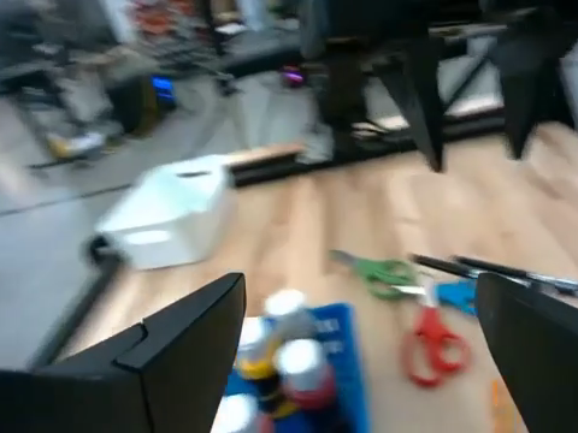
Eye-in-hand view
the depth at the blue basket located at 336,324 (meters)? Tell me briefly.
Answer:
It's 0.349 metres away.
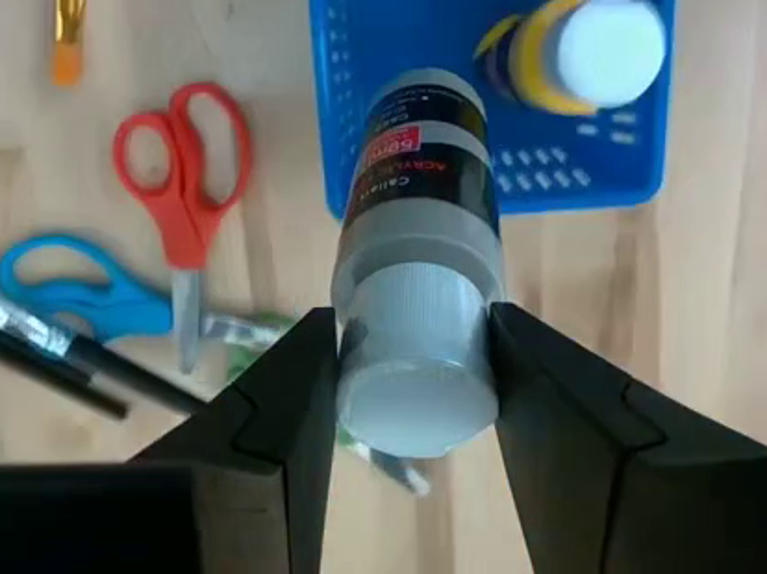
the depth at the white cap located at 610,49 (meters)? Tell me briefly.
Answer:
It's 0.150 metres away.
